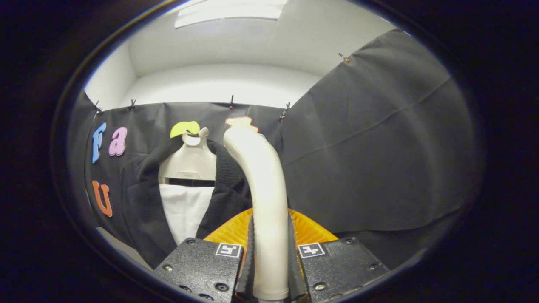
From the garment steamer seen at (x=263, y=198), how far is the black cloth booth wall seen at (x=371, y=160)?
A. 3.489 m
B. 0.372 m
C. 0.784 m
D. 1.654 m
B
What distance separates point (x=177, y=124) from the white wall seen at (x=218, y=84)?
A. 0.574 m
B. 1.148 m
A
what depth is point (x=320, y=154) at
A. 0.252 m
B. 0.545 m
B
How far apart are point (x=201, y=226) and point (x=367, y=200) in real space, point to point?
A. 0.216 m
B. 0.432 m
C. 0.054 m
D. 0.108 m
B
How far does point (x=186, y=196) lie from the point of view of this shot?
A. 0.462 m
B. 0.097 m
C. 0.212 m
C
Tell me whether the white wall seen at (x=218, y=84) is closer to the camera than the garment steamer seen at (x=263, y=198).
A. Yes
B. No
B
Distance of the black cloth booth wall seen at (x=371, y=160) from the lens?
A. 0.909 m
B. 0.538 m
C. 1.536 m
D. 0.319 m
D
